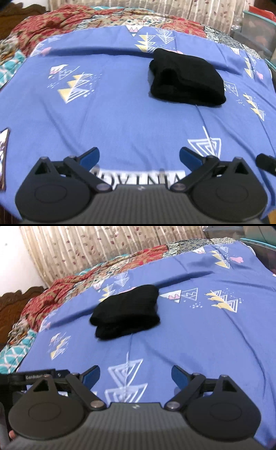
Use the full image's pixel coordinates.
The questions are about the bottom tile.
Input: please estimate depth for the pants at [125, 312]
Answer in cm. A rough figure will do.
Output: 33
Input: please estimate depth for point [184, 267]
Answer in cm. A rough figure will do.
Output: 48
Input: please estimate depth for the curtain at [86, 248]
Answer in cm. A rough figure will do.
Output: 103
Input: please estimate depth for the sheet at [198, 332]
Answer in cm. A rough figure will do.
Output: 25
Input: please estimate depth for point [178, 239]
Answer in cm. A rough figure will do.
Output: 97
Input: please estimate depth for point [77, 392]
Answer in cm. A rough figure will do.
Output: 6
